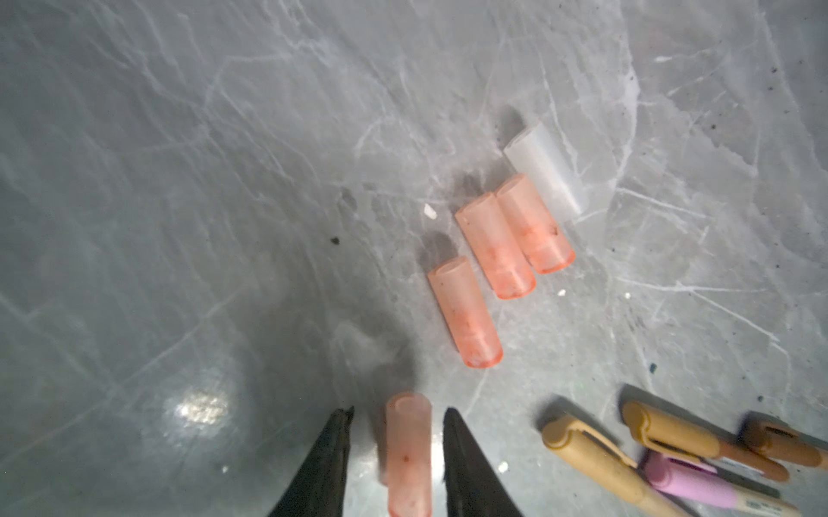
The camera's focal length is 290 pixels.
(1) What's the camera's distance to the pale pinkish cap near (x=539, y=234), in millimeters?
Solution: approximately 107 millimeters
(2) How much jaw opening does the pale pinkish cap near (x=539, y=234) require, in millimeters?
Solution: approximately 15 millimeters
